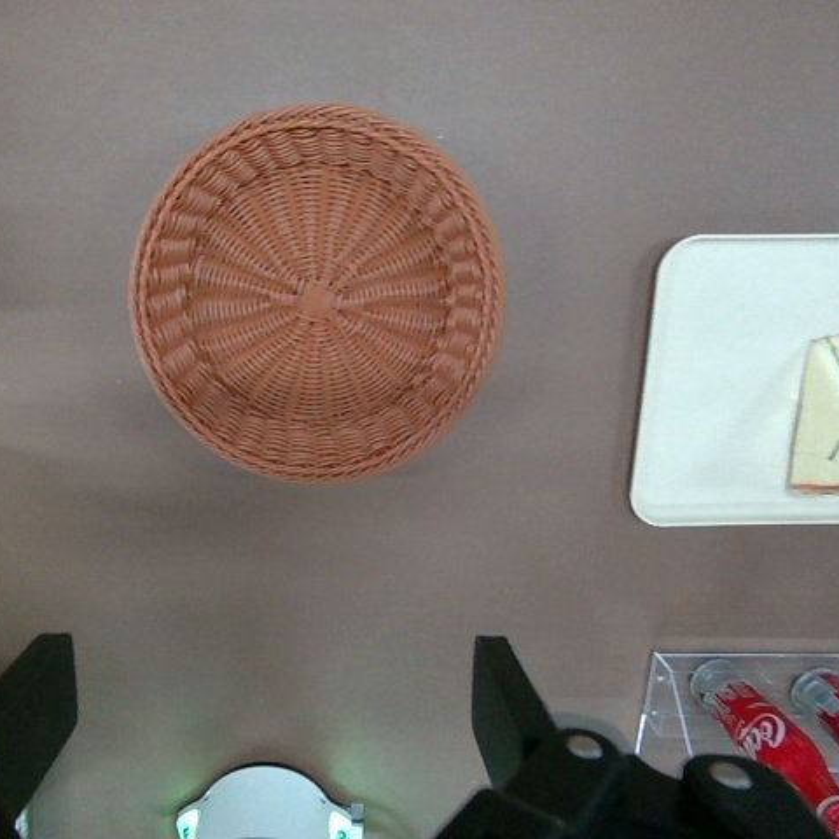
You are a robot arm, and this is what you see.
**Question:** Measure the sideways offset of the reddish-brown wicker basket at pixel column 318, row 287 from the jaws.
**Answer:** 5 mm right

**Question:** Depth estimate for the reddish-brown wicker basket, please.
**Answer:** About 567 mm

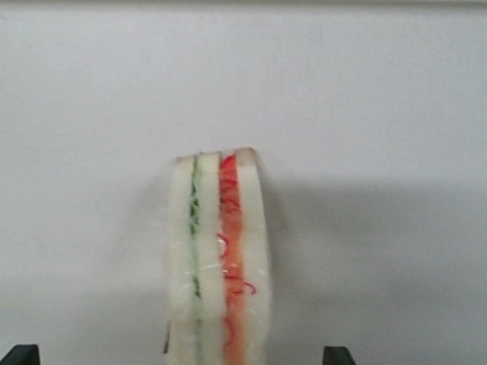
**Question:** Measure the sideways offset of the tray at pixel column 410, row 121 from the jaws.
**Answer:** 121 mm right

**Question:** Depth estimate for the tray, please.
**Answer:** About 273 mm

